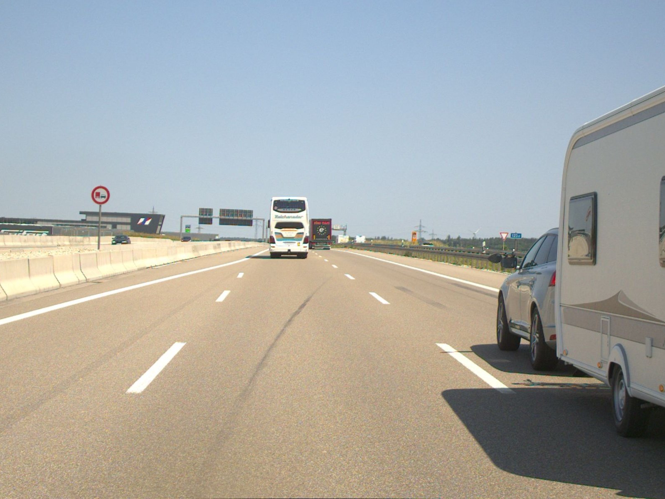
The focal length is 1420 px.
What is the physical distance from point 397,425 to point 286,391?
253 cm

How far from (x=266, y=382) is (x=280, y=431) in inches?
139

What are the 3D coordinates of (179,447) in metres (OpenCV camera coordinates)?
(-1.08, 1.38, 10.01)

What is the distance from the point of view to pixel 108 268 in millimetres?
45342

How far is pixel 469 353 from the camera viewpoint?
1830 cm

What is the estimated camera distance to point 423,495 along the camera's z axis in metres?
8.30

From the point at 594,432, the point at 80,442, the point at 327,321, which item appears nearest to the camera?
the point at 80,442

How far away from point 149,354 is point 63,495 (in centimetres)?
926

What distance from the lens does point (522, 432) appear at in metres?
11.1

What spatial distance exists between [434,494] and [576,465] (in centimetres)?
155

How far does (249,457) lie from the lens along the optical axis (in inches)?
378

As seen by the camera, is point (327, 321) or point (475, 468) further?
point (327, 321)

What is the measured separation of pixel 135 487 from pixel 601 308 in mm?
4955

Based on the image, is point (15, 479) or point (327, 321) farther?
point (327, 321)

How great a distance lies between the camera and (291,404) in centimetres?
1261

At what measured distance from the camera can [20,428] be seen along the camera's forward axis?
10.8 metres

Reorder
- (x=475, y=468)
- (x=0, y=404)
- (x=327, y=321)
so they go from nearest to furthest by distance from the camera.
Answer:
(x=475, y=468) → (x=0, y=404) → (x=327, y=321)

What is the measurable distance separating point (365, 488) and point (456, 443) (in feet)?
6.80

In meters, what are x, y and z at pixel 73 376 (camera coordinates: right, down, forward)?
(-2.69, 1.31, 14.75)

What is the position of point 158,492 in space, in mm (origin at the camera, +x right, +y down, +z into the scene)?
(-1014, 1411, 8308)

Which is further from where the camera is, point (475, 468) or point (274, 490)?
point (475, 468)

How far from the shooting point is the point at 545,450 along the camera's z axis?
10.1 m

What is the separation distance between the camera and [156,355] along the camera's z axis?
1743cm
